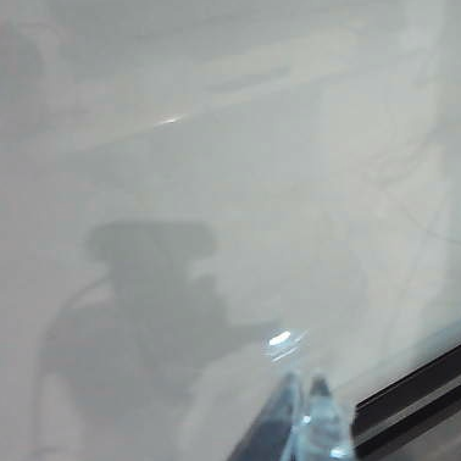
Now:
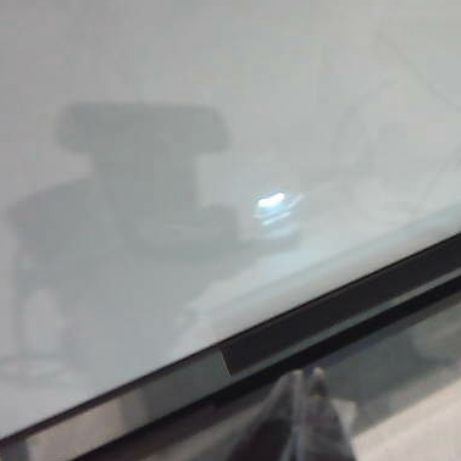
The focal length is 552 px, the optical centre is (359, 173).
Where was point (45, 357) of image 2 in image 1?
out of view
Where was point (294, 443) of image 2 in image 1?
on the gripper
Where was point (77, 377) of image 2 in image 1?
out of view
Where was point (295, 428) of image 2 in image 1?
on the gripper
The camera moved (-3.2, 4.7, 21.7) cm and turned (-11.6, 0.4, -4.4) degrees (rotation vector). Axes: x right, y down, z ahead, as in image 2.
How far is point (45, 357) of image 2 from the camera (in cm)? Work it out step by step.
Match in image 1: out of view, so can't triangulate
Estimated depth ≈ 38.2 cm
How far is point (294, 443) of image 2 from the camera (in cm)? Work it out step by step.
Match in image 1: it moves with the camera, so can't triangulate
Estimated depth ≈ 8.4 cm
